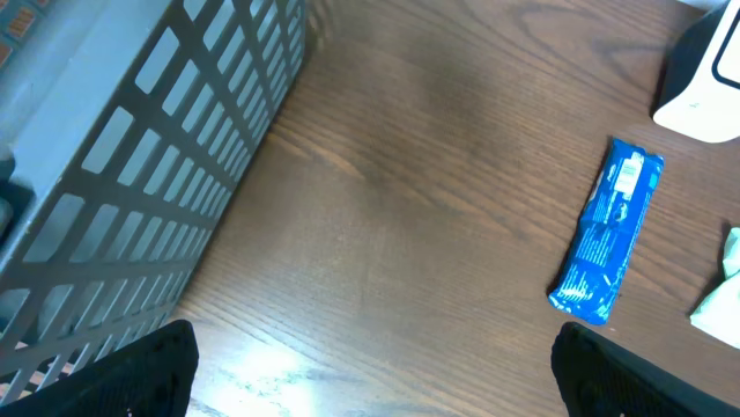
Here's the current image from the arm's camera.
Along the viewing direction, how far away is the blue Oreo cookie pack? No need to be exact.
15 inches.
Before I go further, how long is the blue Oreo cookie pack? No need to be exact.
7 inches.
